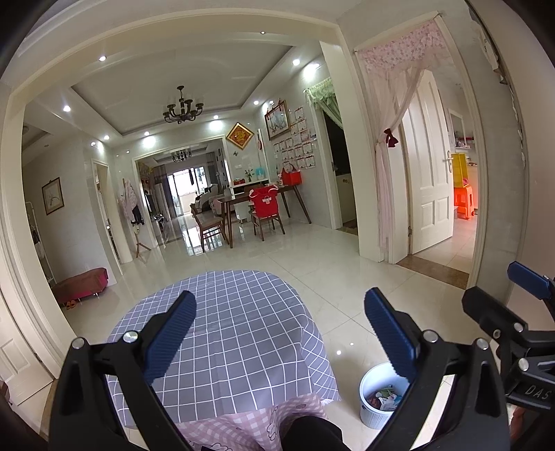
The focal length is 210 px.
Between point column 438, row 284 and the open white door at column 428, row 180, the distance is 3 feet.
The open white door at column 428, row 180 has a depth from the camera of 6 feet.
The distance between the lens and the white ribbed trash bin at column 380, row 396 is 2 feet.
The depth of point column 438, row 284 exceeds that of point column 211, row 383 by 3 feet.
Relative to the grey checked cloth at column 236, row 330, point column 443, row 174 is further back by 4 feet.
